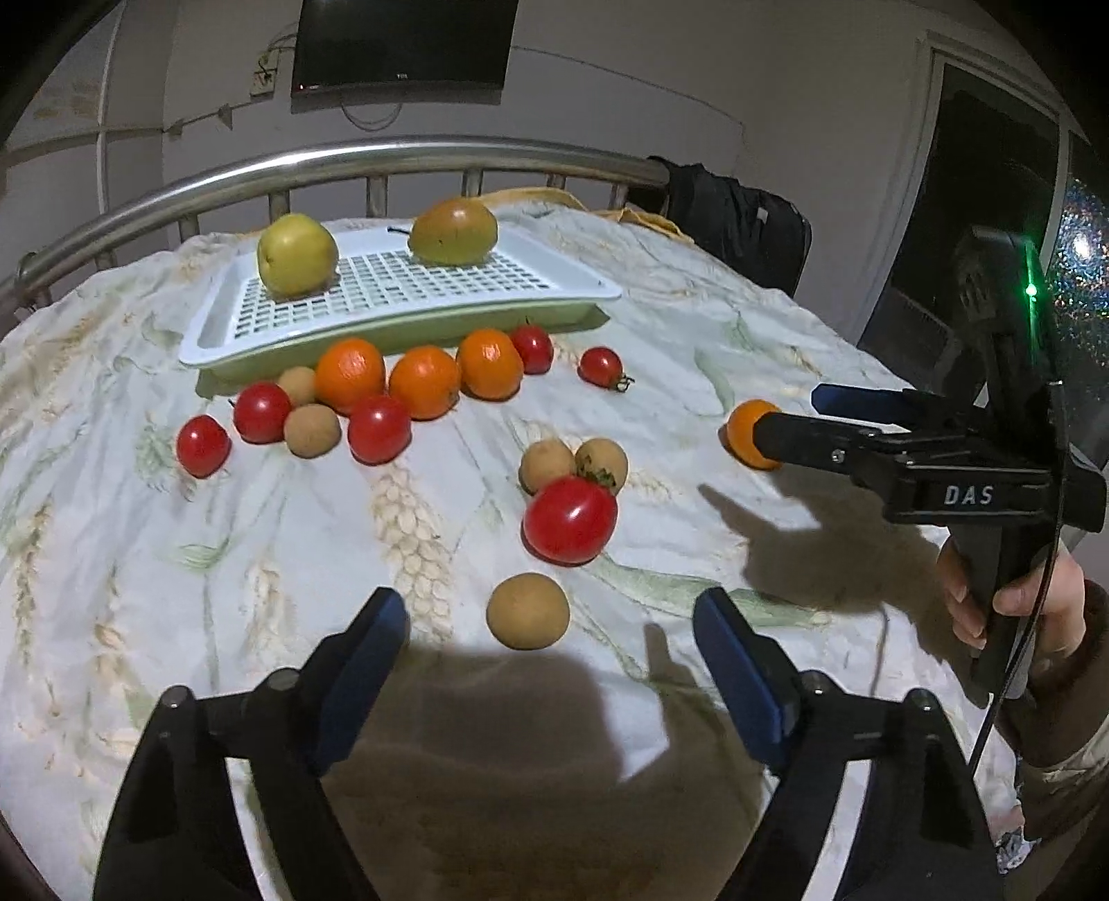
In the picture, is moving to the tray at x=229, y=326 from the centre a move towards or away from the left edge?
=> towards
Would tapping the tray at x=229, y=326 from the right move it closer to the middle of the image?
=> no
